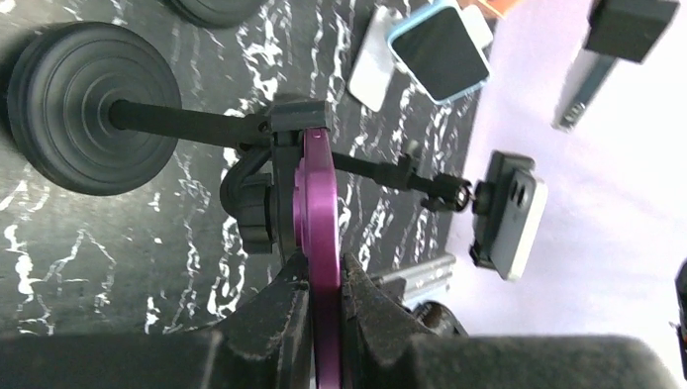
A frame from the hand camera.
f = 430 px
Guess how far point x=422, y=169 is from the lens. 687 millimeters.
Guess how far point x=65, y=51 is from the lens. 254 millimeters.
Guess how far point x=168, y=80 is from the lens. 315 millimeters.
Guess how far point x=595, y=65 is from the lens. 194 millimeters.
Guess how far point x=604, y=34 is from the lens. 174 millimeters.
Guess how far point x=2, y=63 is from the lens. 252 millimeters.
